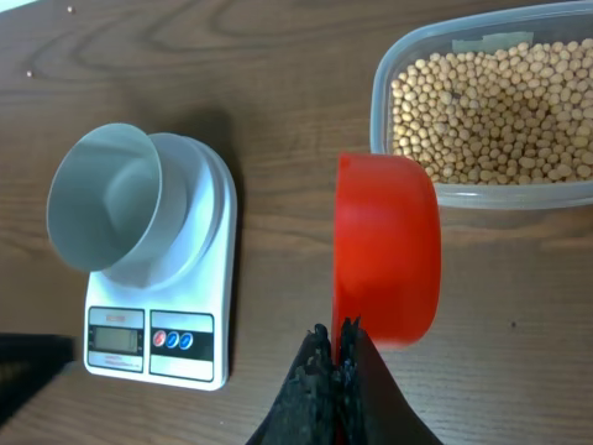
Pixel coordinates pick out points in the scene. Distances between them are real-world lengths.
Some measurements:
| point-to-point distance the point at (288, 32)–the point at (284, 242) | 0.204 m |
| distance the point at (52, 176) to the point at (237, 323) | 0.304 m |
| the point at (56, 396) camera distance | 0.417 m |
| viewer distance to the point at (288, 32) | 0.385 m |
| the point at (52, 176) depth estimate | 0.483 m |
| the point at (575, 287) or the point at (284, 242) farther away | the point at (284, 242) |
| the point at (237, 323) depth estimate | 0.348 m |
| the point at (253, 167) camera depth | 0.371 m |
